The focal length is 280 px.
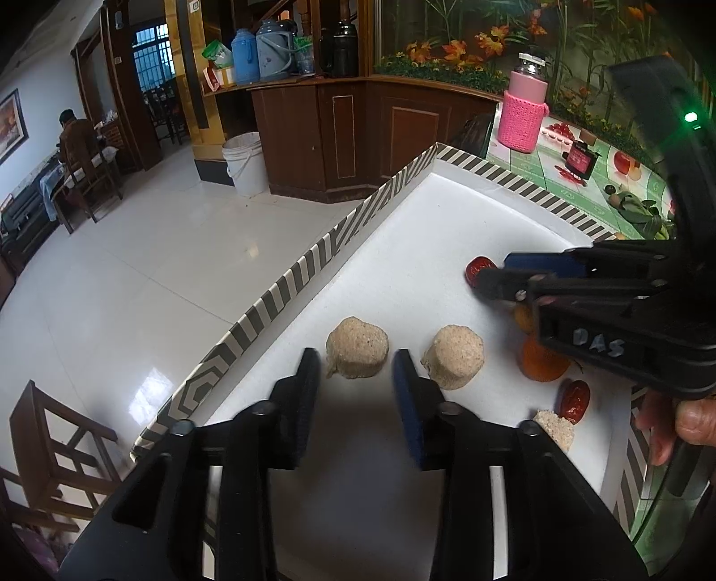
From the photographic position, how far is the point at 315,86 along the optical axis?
1.001 meters

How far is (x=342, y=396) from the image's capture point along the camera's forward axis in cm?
12.4

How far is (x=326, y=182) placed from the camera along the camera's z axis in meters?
1.435

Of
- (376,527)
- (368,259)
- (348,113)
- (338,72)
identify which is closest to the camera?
(376,527)

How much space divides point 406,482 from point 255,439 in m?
0.076

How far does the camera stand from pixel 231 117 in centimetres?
143.2

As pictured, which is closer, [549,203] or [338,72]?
[549,203]

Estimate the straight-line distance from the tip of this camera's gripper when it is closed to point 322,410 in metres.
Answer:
0.027

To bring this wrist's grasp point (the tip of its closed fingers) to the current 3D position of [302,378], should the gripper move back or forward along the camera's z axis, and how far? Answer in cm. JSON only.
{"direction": "back", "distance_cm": 3.4}

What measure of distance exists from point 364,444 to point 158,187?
2.804 metres

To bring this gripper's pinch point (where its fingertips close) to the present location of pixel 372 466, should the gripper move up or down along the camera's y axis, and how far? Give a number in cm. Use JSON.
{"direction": "down", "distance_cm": 4.3}

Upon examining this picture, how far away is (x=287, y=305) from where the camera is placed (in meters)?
0.130

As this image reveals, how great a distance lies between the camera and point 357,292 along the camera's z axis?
161 mm

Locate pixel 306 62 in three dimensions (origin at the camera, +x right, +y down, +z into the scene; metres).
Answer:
(-0.247, -1.173, 1.031)

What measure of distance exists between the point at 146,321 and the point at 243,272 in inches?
22.27

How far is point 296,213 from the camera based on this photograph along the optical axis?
150.0 centimetres

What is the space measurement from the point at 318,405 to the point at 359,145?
4.800 ft

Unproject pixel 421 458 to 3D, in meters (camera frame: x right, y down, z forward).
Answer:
(0.019, 0.047, 0.067)

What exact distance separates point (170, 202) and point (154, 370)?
144.9cm

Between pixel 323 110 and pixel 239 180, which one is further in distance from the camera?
pixel 239 180

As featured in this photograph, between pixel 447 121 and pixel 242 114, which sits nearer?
pixel 447 121

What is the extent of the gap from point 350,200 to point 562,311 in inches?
62.86

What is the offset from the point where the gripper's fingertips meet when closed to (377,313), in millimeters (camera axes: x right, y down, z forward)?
(13, -23, 23)

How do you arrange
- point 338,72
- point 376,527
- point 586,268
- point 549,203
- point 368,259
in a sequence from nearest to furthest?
1. point 376,527
2. point 586,268
3. point 368,259
4. point 549,203
5. point 338,72

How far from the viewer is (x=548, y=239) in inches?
8.36

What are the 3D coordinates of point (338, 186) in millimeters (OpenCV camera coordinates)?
(-91, -602, 1484)

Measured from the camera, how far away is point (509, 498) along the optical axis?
5.0 cm
